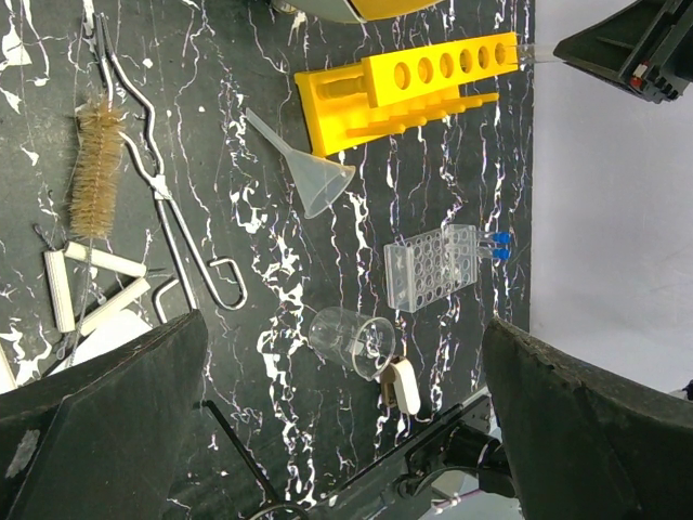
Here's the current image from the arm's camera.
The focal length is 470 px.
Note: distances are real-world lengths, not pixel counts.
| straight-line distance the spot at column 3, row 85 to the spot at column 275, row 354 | 0.292 m. |
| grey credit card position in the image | Can't see any grey credit card. |
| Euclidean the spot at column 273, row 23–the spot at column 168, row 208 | 0.184 m. |
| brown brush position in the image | column 96, row 179 |
